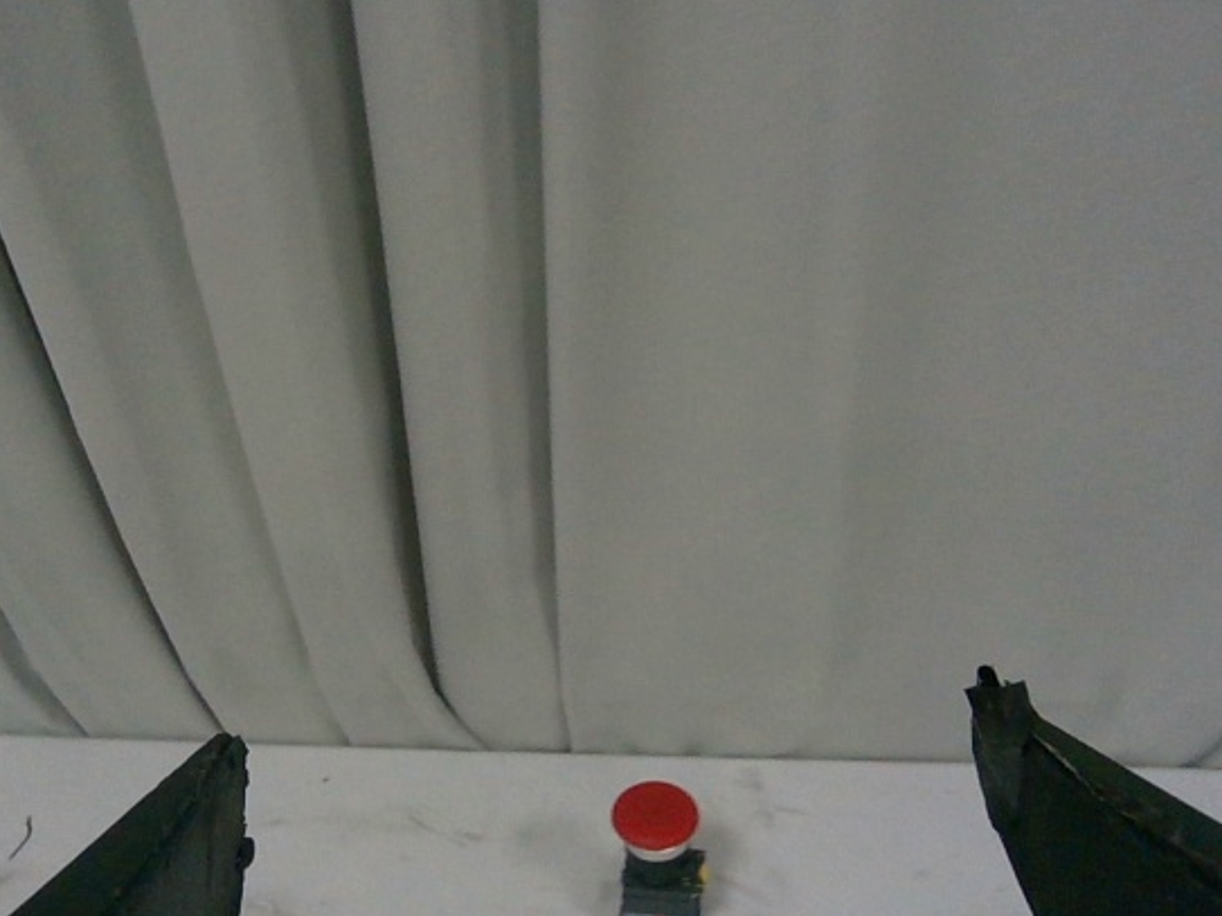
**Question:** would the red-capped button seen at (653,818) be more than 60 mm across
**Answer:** no

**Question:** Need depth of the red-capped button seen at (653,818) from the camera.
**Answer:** 38.9 cm

